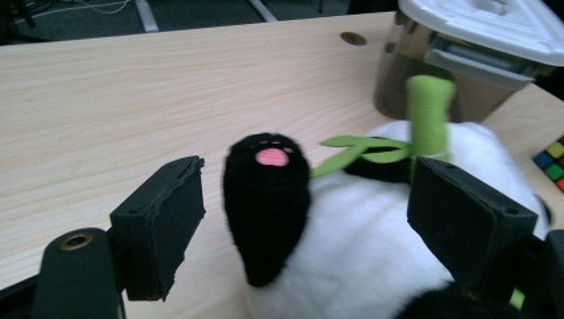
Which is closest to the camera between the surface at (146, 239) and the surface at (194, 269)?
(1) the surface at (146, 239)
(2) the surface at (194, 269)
(1)
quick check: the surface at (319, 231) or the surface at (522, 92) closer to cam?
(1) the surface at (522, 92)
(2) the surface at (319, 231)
(2)
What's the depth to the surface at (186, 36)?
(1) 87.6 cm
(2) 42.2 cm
(2)
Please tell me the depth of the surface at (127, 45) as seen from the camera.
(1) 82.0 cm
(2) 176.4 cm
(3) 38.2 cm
(3)
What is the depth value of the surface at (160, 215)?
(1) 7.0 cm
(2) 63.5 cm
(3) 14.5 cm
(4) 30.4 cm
(1)
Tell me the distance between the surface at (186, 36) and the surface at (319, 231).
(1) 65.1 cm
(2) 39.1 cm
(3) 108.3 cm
(2)
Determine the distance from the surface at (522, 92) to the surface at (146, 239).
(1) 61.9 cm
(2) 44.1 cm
(1)
